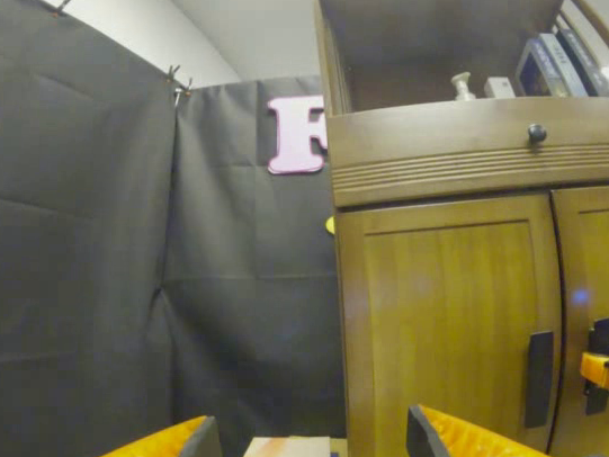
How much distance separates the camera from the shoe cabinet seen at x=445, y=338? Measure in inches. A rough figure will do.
17in

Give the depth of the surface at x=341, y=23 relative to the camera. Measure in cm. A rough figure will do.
79cm

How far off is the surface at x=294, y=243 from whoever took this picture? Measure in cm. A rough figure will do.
111cm

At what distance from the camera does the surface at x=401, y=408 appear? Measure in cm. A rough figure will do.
42cm

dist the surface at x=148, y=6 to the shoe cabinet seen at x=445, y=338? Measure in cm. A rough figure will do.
250cm

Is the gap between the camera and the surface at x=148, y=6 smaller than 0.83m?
No

